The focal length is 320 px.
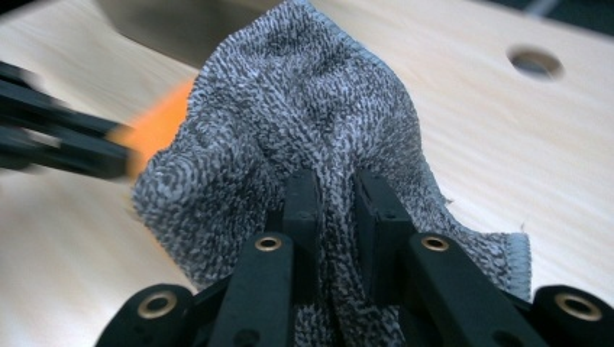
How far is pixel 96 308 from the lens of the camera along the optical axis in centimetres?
19.6

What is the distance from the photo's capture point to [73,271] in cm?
21.0

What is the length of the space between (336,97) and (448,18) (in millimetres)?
338

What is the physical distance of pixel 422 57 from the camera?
329 mm

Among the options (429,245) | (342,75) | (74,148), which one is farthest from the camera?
(74,148)

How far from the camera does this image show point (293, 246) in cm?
7.4

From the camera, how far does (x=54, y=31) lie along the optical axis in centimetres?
37.9

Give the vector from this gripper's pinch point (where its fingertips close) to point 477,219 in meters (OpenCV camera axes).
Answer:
(0.113, 0.026, 0.111)

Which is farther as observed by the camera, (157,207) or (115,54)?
(115,54)

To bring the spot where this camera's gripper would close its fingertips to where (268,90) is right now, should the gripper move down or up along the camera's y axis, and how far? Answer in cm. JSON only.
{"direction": "up", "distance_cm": 3.5}

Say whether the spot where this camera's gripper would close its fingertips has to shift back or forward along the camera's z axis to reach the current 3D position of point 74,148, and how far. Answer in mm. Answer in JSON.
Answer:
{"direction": "forward", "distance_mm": 42}

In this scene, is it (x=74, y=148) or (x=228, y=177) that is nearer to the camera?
(x=228, y=177)

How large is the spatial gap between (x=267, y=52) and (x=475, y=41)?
0.315 meters

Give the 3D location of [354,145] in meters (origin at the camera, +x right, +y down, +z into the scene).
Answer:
(0.016, -0.009, 0.105)

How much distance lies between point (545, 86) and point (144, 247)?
1.238 feet

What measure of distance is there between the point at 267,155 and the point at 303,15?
6.4 centimetres

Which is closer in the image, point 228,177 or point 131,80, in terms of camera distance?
point 228,177

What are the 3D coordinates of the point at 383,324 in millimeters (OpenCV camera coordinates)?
(21, 41, 85)

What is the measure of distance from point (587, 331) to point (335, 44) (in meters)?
0.117

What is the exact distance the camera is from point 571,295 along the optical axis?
5.7cm

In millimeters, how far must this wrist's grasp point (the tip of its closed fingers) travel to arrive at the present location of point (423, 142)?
179

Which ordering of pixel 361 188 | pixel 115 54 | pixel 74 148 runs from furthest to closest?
pixel 115 54
pixel 74 148
pixel 361 188

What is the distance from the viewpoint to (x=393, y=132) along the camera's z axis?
120 millimetres

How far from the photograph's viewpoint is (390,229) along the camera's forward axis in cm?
7.4

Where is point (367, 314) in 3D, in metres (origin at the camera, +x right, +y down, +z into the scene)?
(0.017, 0.039, 0.086)

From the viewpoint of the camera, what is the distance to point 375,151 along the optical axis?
112 mm

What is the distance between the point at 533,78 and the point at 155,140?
343 millimetres
